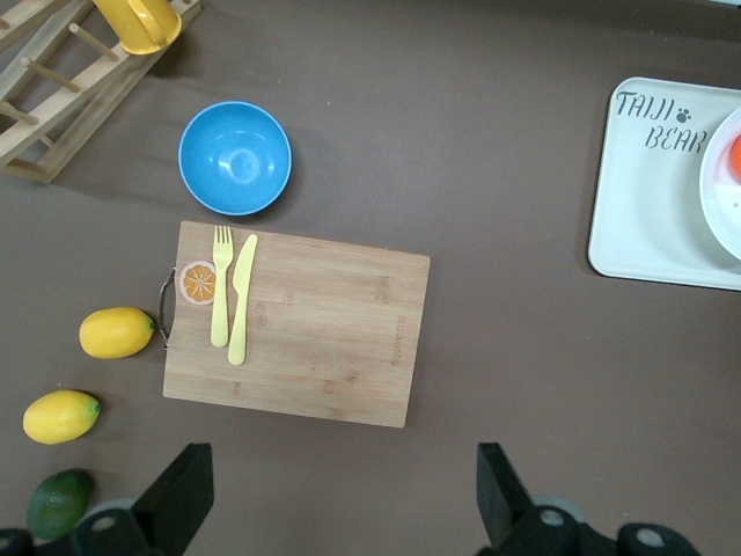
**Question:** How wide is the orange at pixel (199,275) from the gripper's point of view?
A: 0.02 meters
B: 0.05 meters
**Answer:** B: 0.05 meters

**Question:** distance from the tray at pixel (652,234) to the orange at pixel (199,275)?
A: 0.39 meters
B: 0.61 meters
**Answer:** B: 0.61 meters

